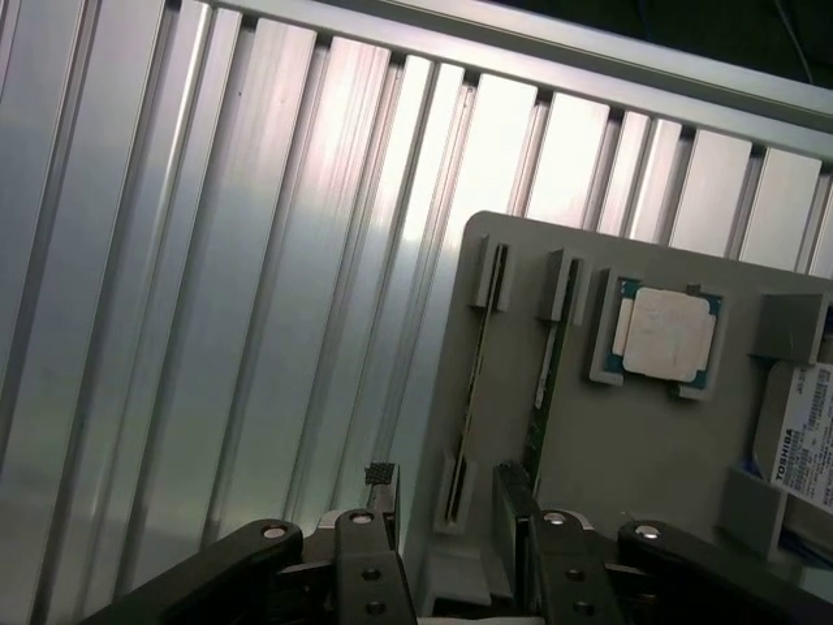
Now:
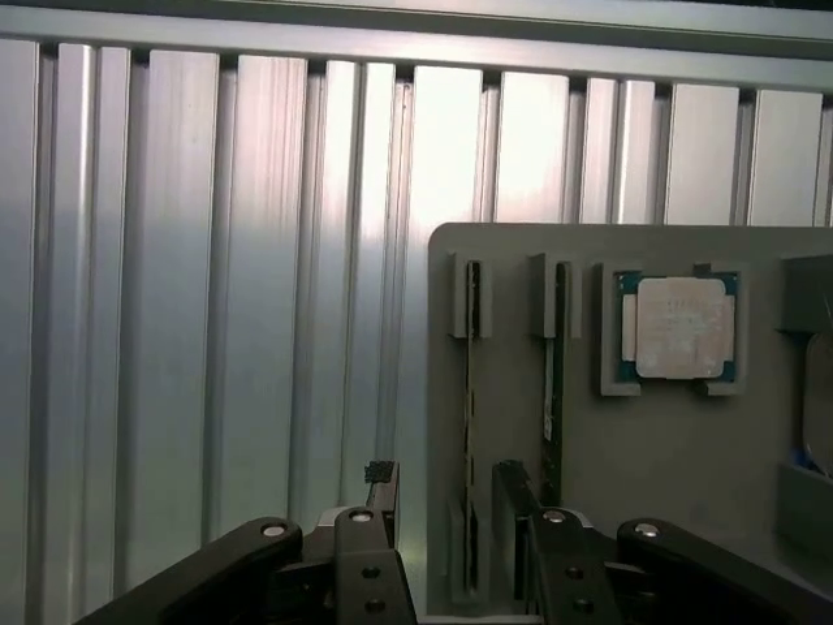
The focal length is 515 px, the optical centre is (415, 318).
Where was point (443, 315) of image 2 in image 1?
[467, 289]
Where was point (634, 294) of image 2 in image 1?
[632, 299]
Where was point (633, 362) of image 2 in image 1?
[621, 356]
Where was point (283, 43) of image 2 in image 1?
[374, 33]
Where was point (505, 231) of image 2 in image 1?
[533, 226]
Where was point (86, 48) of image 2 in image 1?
[205, 7]
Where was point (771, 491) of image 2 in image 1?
[717, 489]
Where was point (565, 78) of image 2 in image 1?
[606, 107]
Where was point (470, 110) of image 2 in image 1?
[521, 119]
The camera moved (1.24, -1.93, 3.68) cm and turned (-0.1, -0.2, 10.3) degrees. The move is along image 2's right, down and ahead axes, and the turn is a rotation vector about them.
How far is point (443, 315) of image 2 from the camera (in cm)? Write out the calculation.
Same point in image 1: (467, 289)
Lens distortion: small
Without the rotation = (467, 289) rotated by (0.1, 0.2, -10.3) degrees = (463, 279)
Shift in y = 279 - 315 = -36 px
Pixels from centre = 279 - 318 = -39 px
Depth = (focal length * move down - pixels from centre * move ahead) / shift = (515 * (-1.93) - (-39) * 3.68) / (-36) = (-993.95 - (-143.52)) / (-36) = -850.43 / (-36) = 23.6 cm
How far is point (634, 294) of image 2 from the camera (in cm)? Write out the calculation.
Same point in image 1: (632, 299)
Lens distortion: small
Without the rotation = (632, 299) rotated by (0.1, 0.2, -10.3) degrees = (627, 259)
Shift in y = 259 - 294 = -35 px
Pixels from centre = 259 - 318 = -59 px
Depth = (focal length * move down - pixels from centre * move ahead) / shift = (515 * (-1.93) - (-59) * 3.68) / (-35) = (-993.95 - (-217.12)) / (-35) = -776.83 / (-35) = 22.2 cm
